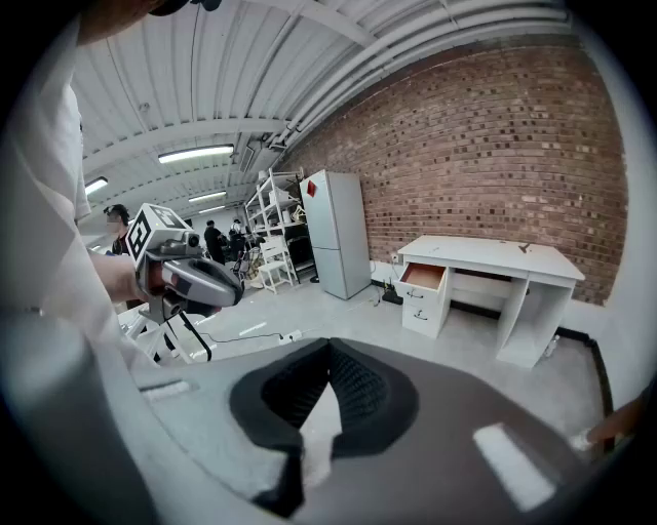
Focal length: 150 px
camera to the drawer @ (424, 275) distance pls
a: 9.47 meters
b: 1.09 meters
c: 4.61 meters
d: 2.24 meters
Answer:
b: 1.09 meters
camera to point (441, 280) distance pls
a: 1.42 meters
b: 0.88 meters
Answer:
b: 0.88 meters
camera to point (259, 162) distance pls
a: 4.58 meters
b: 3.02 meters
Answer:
b: 3.02 meters
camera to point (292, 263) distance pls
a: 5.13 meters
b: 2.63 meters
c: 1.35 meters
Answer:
b: 2.63 meters
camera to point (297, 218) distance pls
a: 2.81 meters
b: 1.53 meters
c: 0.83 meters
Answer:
a: 2.81 meters
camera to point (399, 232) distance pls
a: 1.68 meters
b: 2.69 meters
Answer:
a: 1.68 meters
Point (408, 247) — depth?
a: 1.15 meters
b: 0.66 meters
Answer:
a: 1.15 meters
